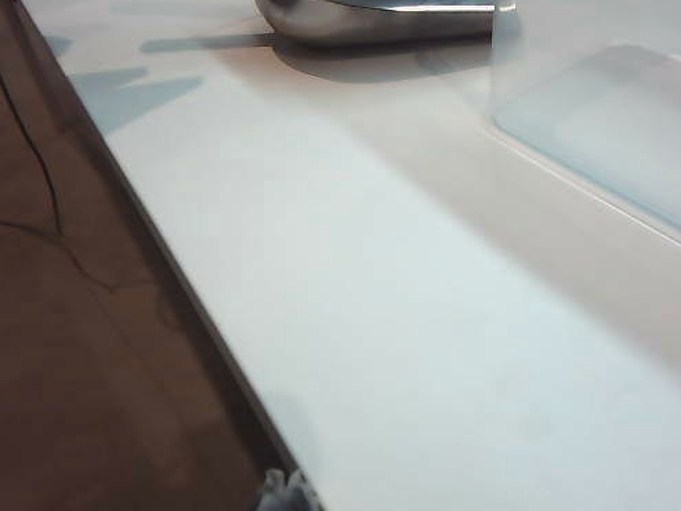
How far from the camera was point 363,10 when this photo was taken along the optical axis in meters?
0.353

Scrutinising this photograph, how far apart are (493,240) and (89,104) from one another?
9.86 inches

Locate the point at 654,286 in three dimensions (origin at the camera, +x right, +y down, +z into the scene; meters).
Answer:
(0.118, 0.012, 0.239)

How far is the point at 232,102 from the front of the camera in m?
0.358

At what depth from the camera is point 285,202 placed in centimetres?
29.1

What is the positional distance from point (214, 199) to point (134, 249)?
0.044 m

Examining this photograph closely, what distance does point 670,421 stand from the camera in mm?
199

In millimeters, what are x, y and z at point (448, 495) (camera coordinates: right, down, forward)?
(32, 71, 188)

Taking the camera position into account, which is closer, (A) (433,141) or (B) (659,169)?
(B) (659,169)

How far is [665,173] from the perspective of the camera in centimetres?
27.4

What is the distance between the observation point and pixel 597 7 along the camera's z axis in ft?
0.832

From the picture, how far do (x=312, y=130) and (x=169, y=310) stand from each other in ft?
0.417

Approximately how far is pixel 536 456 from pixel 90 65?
35.5cm

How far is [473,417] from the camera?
0.673 ft

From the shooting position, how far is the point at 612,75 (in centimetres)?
26.7

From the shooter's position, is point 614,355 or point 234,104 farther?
point 234,104

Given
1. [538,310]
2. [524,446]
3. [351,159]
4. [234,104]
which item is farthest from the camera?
[234,104]

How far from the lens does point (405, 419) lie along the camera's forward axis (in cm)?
20.7

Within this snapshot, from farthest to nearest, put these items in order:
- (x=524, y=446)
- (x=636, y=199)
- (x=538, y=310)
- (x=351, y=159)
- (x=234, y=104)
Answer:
1. (x=234, y=104)
2. (x=351, y=159)
3. (x=636, y=199)
4. (x=538, y=310)
5. (x=524, y=446)

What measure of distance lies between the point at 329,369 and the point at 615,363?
9.8cm

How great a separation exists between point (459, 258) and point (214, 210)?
114 millimetres

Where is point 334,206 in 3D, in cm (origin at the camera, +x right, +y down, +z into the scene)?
(-0.3, -2.2, 28.7)

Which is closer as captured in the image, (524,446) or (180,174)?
(524,446)
